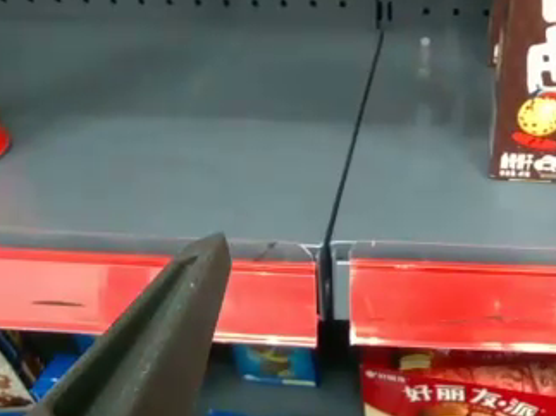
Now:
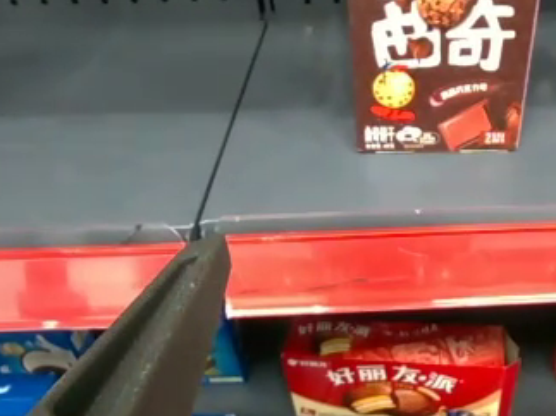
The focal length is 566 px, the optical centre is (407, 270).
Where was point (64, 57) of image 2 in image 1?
[186, 58]
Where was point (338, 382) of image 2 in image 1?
[414, 398]
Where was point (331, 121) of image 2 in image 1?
[456, 141]
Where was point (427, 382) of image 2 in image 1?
[507, 408]
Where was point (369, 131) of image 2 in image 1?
[506, 158]
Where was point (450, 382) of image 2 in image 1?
[530, 410]
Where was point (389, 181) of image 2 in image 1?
[521, 212]
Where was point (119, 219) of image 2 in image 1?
[250, 232]
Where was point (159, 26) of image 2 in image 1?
[276, 30]
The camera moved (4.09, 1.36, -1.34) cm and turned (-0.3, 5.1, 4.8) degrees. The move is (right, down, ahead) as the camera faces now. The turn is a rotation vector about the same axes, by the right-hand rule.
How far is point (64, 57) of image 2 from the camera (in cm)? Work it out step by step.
Same point in image 1: (186, 58)
Lens distortion: small
Corrected for the turn = (186, 58) rotated by (0.3, -5.1, -4.8) degrees = (107, 68)
Disparity in x = 107 - 64 = 43 px
Pixels from centre = 107 - 407 = -300 px
Depth = (focal length * move right - pixels from centre * move ahead) / disparity = (566 * 4.09 - (-300) * (-1.34)) / 43 = (2314.94 - 402) / 43 = 1912.94 / 43 = 44.5 cm
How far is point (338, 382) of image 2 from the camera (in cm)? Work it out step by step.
Same point in image 1: (414, 398)
Lens distortion: small
Corrected for the turn = (414, 398) rotated by (0.3, -5.1, -4.8) degrees = (374, 396)
Disparity in x = 374 - 338 = 36 px
Pixels from centre = 374 - 407 = -33 px
Depth = (focal length * move right - pixels from centre * move ahead) / disparity = (566 * 4.09 - (-33) * (-1.34)) / 36 = (2314.94 - 44.22) / 36 = 2270.72 / 36 = 63.1 cm
